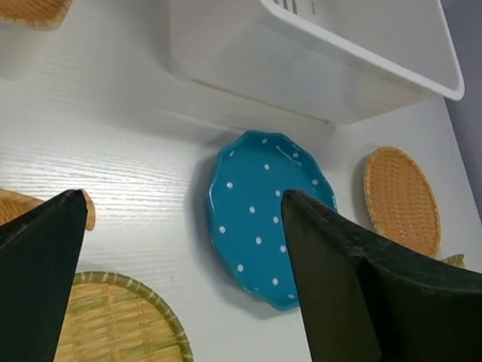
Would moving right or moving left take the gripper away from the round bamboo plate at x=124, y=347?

right

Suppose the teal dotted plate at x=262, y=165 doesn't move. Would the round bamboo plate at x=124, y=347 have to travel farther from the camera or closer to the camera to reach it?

farther

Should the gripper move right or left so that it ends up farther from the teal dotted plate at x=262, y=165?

left

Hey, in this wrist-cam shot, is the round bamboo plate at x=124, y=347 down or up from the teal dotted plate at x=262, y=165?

down

